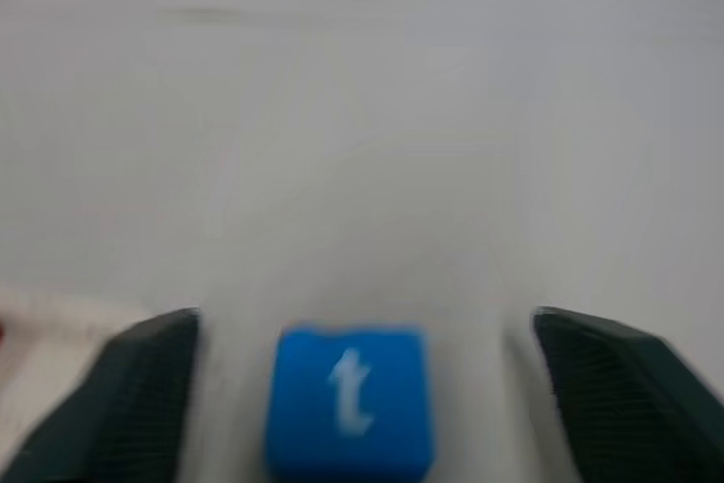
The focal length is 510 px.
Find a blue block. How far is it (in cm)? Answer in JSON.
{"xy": [350, 412], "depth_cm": 9.1}
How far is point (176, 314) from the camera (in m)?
0.092
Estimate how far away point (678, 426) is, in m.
0.062
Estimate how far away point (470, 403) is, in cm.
10.5
